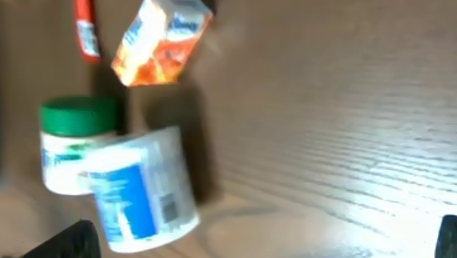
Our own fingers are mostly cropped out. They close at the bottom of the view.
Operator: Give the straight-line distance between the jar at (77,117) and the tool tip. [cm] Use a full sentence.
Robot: From the fingertips, the distance to the jar at (77,117) comes to 32.1 cm.
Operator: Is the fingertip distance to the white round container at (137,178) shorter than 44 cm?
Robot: yes
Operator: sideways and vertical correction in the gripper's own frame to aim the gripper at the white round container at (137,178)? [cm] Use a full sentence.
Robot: Move the gripper 9.4 cm to the left and 10.5 cm down.
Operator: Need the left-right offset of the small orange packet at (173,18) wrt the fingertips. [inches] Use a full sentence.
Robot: To line the gripper up with the small orange packet at (173,18), it needs to move 2.5 in to the left.
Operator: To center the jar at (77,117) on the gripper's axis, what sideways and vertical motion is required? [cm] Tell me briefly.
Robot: Move 16.9 cm to the left and 9.2 cm down.
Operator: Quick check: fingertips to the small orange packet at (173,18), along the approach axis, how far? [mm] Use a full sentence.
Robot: Moving straight along its axis, the tool tip reaches the level of the small orange packet at (173,18) after 212 mm.
